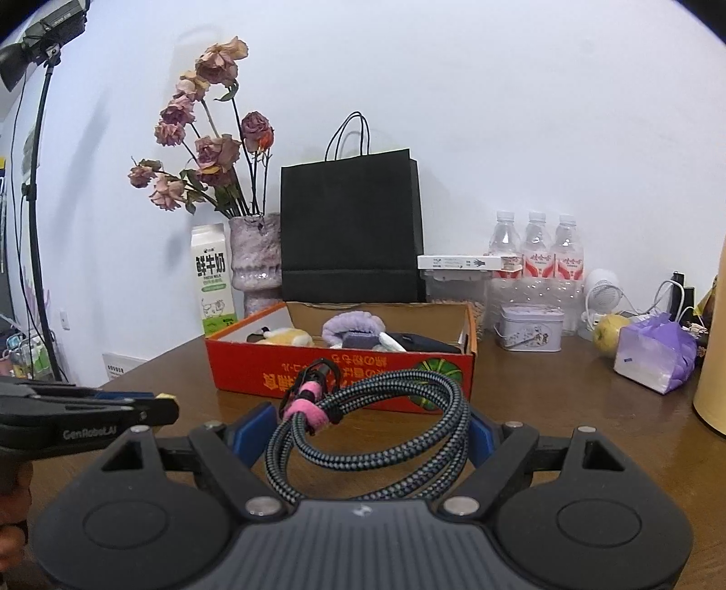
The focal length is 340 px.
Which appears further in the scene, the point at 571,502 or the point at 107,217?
the point at 107,217

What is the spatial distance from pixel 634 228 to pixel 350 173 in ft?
1.867

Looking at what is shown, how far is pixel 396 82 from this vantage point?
55.4 centimetres

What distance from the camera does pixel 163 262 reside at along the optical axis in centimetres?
84.5

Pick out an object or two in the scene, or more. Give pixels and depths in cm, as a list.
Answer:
- pink strap [308,415]: 13.9 cm

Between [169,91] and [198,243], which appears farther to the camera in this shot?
[169,91]

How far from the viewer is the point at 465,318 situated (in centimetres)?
52.0

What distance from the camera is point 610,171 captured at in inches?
18.86

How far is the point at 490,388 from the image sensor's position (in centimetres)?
39.0

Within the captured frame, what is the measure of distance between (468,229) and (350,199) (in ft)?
0.762

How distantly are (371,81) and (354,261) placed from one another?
39.9cm

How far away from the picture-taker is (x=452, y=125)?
55.5cm

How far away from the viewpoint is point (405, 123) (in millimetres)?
578

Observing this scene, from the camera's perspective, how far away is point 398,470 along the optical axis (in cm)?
25.6

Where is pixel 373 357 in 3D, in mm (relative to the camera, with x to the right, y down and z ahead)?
(9, 31, 342)

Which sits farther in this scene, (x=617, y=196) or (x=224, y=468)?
(x=617, y=196)

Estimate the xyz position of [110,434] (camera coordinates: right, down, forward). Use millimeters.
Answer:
(-111, 47, 112)

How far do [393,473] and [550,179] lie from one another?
587 mm
